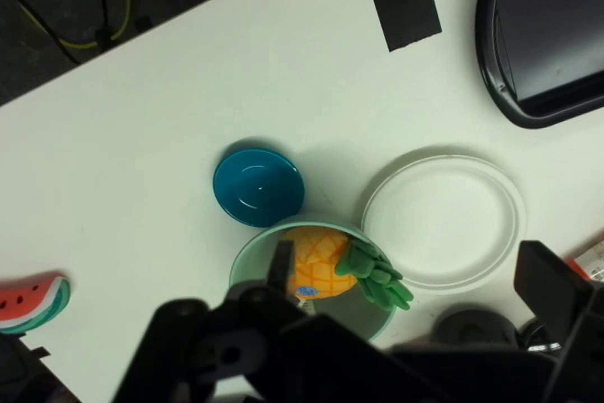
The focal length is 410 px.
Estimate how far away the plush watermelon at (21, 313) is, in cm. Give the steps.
Physical span ≈ 6.1 cm
Endpoints: (15, 285), (25, 332)
Apparent span = √((25 − 15)² + (332 − 285)²) = 48 px
Depth = focal length × physical span / apparent span = 410 × 6.1 / 48 = 52.1 cm
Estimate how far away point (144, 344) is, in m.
0.10
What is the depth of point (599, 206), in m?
0.45
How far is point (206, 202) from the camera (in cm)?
46.9
